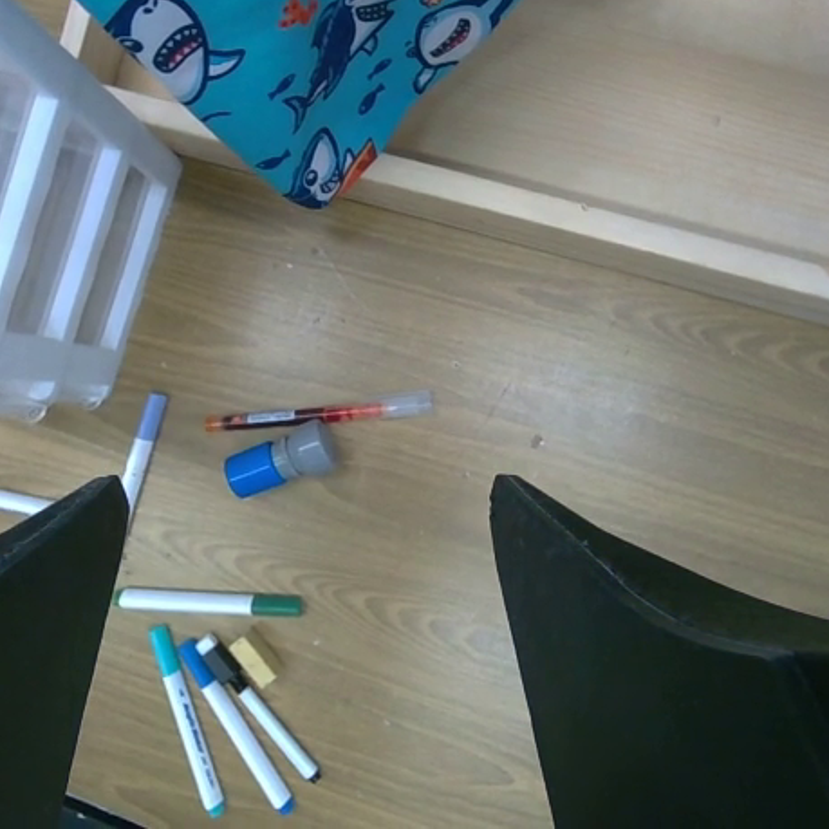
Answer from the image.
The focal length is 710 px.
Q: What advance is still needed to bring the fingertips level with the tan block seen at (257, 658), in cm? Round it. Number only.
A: 8
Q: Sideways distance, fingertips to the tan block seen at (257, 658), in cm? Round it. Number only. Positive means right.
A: -4
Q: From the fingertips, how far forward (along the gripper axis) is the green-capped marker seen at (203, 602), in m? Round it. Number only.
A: 0.11
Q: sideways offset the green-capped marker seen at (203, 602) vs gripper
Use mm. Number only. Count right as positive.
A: -75
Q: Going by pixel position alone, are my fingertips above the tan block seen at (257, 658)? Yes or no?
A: Yes
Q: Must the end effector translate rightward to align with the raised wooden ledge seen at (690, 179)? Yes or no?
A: Yes
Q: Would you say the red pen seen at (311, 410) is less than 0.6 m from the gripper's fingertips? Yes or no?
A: Yes
